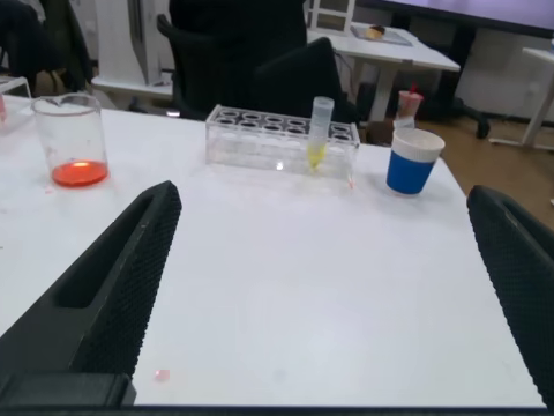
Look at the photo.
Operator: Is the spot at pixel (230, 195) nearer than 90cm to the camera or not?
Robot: Yes.
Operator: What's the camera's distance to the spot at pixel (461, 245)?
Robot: 49.2cm.
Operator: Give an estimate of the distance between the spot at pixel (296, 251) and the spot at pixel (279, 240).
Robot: 2.7cm.
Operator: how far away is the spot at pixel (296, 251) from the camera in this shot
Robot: 45.3cm.
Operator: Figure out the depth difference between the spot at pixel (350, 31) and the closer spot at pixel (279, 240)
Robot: 163.9cm.
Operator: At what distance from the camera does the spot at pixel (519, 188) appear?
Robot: 223.6cm.
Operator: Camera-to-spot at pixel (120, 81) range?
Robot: 222.9cm.
